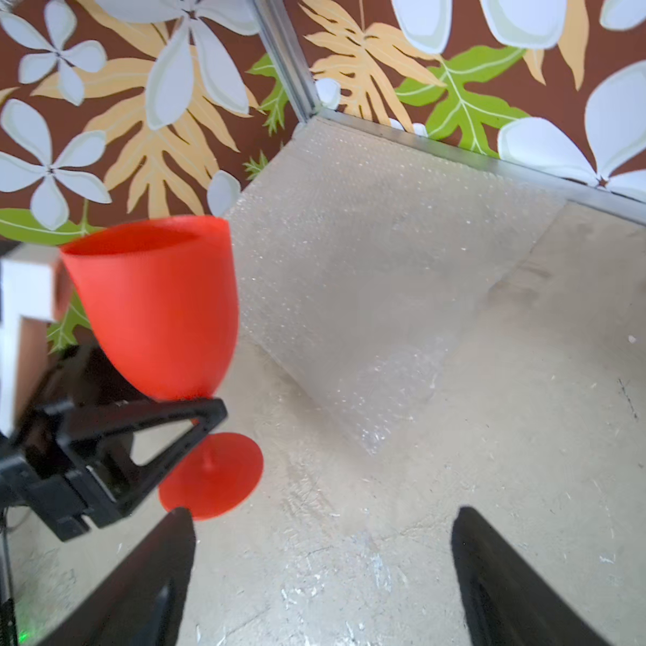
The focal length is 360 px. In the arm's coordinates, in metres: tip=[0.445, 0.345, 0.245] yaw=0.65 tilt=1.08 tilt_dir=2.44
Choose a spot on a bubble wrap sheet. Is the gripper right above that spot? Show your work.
Bubble wrap sheet: pixel (378, 234)
Spot straight below the gripper: (433, 559)
Error right in the image ≈ -0.016 m
Error up in the image ≈ 0.311 m
Image right, in the arm's axes = (cos(yaw), sin(yaw)) = (cos(0.65), sin(0.65)) = (0.796, 0.605)
Image up, in the arm's axes = (-sin(yaw), cos(yaw)) = (-0.605, 0.796)
Move = error right × image right + error up × image up = -0.016 × (0.796, 0.605) + 0.311 × (-0.605, 0.796) = (-0.201, 0.238) m
New position = tip + move = (0.445, 0.345) + (-0.201, 0.238) = (0.244, 0.583) m
Length of the move = √((-0.201)² + 0.238²) = 0.312 m
Lined up (within 0.02 m)? 0.312 ≥ 0.02, so no
